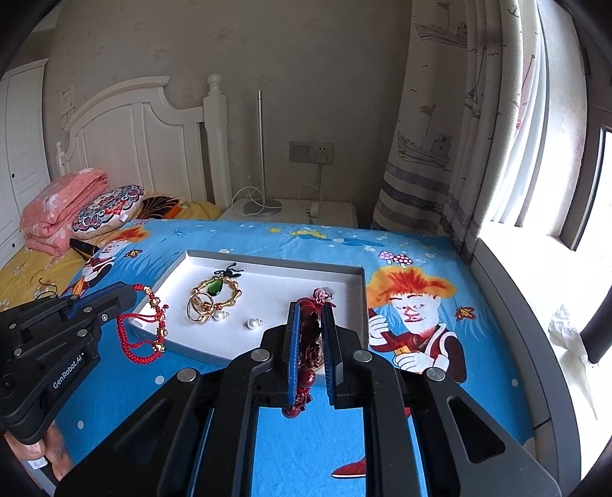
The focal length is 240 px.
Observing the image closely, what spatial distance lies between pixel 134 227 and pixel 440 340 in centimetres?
67.7

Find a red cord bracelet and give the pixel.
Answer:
(142, 337)

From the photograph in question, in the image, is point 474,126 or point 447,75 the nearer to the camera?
point 474,126

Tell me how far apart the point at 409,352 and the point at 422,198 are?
470 mm

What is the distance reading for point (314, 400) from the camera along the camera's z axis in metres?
0.204

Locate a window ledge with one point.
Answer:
(536, 291)

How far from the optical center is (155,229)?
18.30 inches

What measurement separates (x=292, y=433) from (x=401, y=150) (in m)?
0.677

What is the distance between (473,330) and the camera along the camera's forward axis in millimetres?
263

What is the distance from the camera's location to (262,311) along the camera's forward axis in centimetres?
29.9

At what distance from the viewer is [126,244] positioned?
0.416 m

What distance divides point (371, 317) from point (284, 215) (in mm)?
629

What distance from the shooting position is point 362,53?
0.622 meters

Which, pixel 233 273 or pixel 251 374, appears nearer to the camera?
pixel 251 374

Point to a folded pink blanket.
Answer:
(61, 207)

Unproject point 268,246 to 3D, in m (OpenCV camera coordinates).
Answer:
(-0.071, -0.012, 0.425)

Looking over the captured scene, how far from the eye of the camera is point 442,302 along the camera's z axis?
311mm

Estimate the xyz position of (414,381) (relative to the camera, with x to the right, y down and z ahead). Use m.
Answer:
(0.037, 0.044, 0.067)

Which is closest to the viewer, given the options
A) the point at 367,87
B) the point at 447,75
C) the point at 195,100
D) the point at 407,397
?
the point at 407,397

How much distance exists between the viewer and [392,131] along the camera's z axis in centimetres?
77.8
